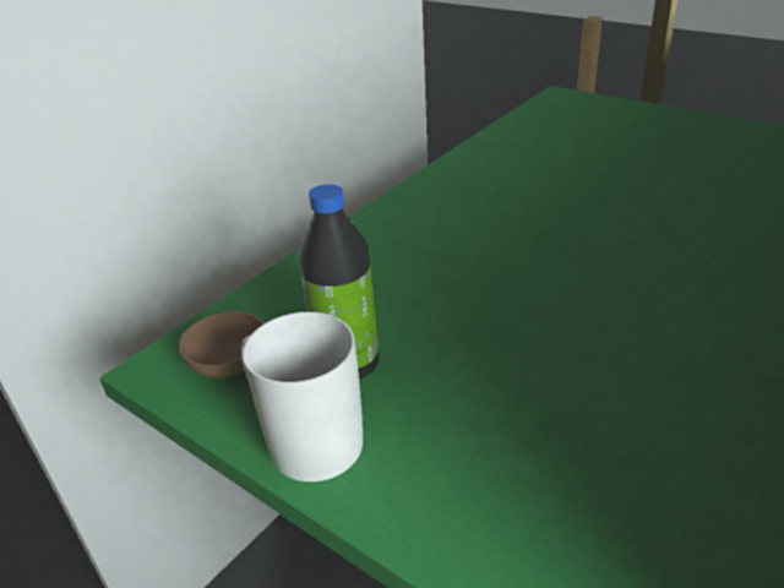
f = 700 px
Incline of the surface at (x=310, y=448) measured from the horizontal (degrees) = 88
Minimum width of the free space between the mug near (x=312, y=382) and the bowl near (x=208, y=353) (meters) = 0.043
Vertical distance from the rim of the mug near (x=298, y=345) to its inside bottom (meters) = 0.110
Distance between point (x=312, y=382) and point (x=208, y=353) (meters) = 0.244
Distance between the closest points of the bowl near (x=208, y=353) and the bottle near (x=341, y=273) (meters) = 0.048
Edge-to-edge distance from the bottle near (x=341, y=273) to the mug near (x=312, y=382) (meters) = 0.039
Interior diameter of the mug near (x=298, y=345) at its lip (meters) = 0.087
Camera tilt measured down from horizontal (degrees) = 35
